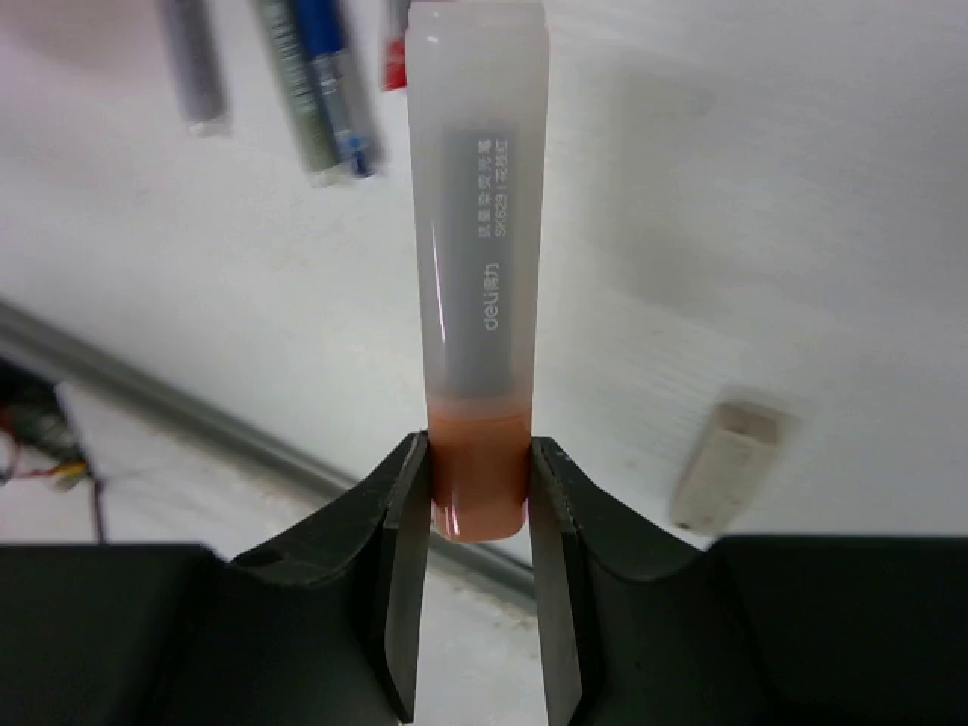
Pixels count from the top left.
Prompt: Teleop here, how wide is the beige eraser so I can set the jaws?
Response: To grasp the beige eraser, the gripper must open about 23 millimetres.

Prompt: Which is closer: the beige eraser, the blue pen?
Response: Of the beige eraser and the blue pen, the one in front from the camera's view is the blue pen.

